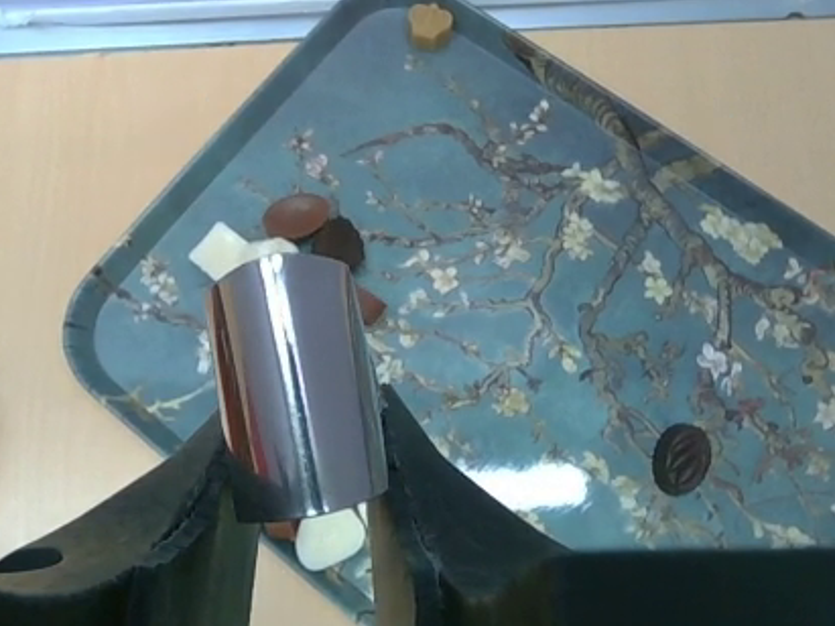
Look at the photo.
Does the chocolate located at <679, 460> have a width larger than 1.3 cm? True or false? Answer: True
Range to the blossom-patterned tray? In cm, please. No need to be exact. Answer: About 43 cm
